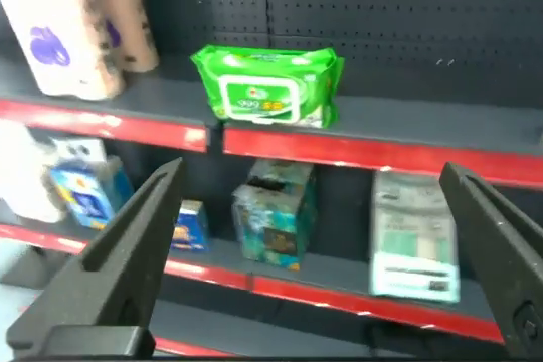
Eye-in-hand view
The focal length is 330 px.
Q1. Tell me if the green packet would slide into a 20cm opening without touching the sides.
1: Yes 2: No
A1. 1

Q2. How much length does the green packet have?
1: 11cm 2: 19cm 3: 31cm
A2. 2

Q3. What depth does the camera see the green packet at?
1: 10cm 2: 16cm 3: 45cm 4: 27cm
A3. 3

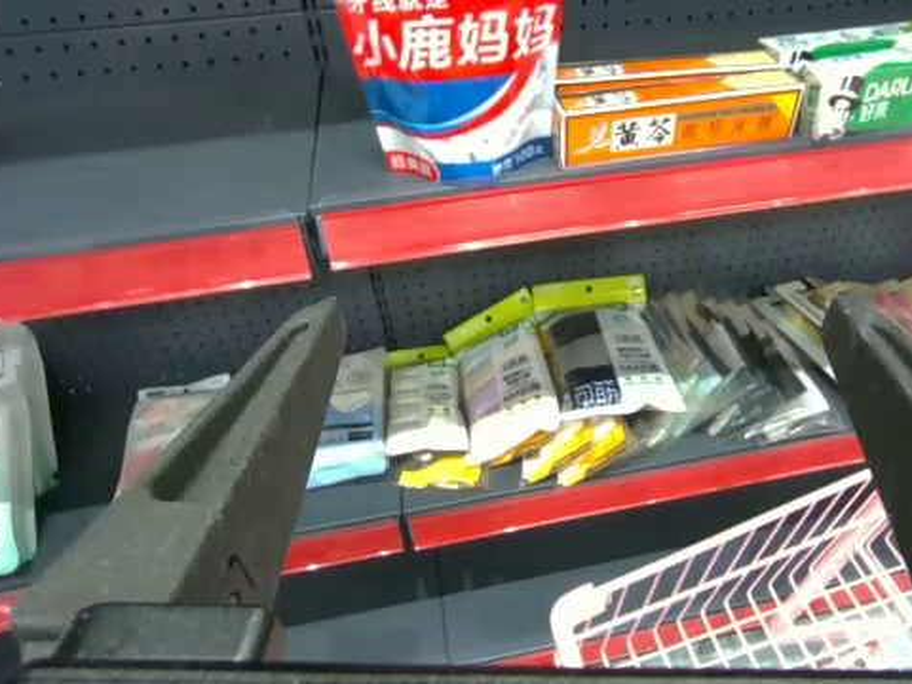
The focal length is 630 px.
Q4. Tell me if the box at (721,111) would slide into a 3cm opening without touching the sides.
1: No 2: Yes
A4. 1

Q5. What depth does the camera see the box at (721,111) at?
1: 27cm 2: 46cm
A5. 2

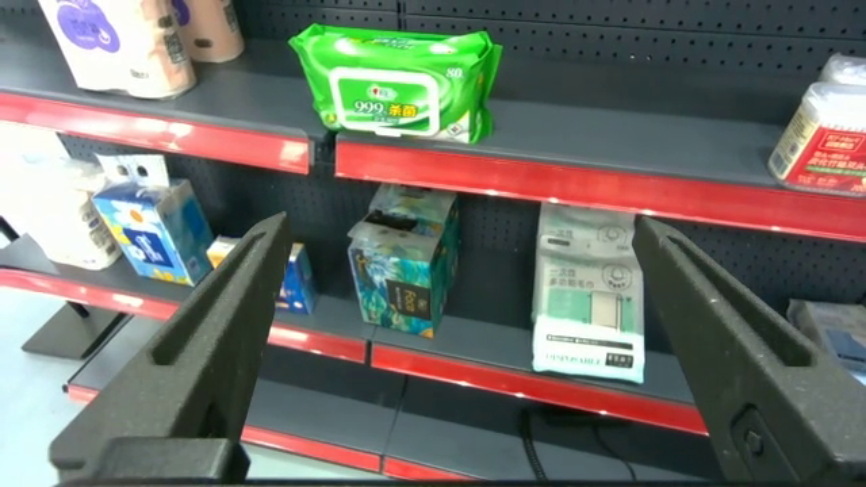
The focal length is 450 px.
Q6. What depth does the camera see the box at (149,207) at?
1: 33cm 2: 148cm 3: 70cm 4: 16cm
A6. 3

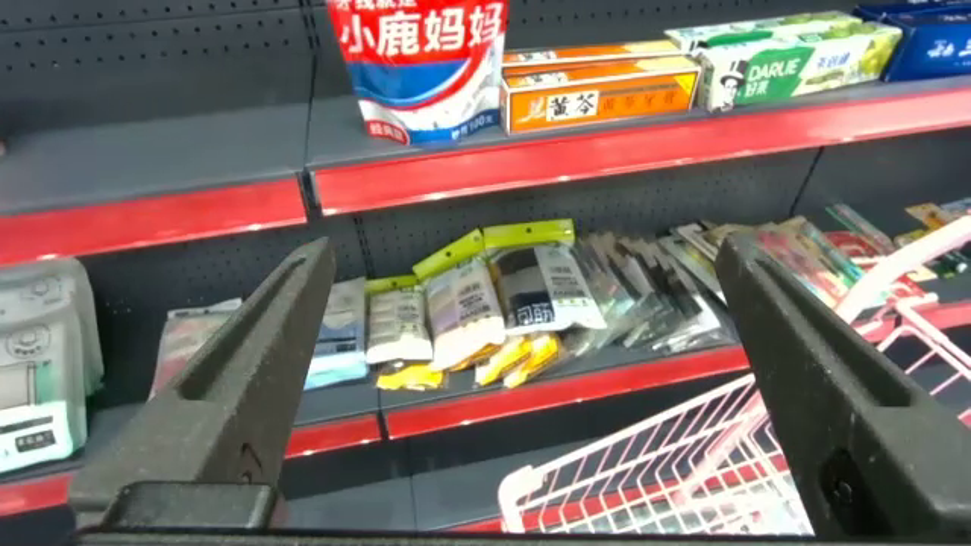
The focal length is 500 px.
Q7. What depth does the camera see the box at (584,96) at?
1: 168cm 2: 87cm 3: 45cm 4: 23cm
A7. 3

